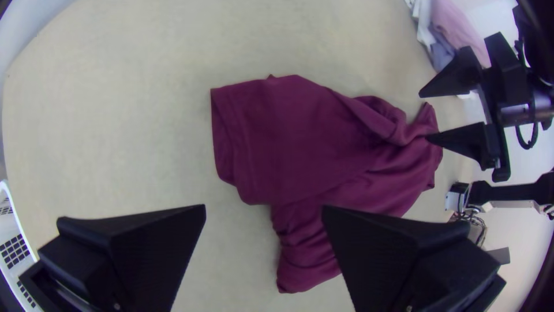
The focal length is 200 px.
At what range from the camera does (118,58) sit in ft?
0.585

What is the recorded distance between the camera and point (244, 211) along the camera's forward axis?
22.9cm

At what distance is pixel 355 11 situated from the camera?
25.8 cm

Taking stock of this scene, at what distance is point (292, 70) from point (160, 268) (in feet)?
0.804

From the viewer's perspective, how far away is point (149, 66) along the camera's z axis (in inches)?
7.52

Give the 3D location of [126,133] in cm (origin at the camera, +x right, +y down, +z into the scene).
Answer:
(-15.8, -3.1, 19.0)

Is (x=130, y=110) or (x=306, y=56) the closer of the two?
(x=130, y=110)

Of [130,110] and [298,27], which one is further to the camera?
[298,27]

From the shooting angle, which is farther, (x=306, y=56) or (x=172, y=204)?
(x=306, y=56)

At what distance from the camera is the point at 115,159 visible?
0.188 meters

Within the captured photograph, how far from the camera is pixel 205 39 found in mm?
205

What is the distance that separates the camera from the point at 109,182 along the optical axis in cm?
18.7

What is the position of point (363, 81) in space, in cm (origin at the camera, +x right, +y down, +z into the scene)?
(15.6, -12.1, 26.3)

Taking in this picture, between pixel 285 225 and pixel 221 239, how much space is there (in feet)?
0.267

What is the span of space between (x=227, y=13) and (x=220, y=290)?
1.220 feet

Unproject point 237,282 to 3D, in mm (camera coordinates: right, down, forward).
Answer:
(-34, 166, 231)

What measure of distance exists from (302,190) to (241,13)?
23.9cm

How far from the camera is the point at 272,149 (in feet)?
0.668

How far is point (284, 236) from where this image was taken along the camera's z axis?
20.3 cm

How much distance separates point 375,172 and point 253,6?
279 millimetres

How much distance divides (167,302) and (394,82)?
40.7 centimetres
